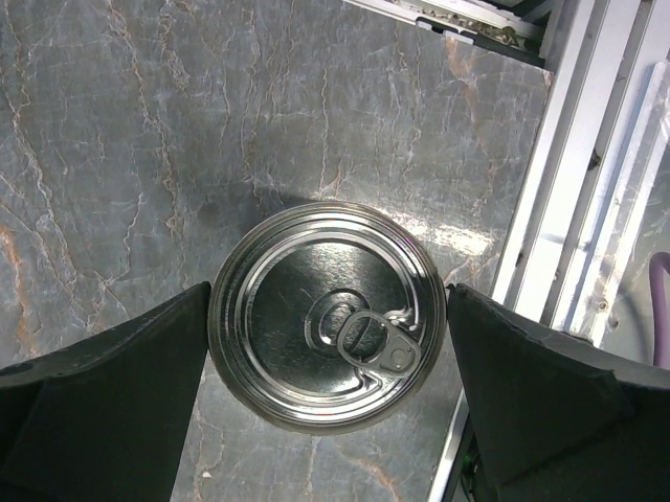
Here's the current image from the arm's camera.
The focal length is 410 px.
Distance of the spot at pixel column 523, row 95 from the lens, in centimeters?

About 26 centimeters.

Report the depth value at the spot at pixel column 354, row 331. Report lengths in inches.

It's roughly 6 inches from the lens.

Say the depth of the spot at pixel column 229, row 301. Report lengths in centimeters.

Maybe 14 centimeters.

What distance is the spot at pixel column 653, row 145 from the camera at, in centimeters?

27 centimeters, roughly.

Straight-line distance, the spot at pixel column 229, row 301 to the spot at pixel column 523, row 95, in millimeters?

Approximately 225 millimeters.

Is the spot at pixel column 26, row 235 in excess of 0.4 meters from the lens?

no

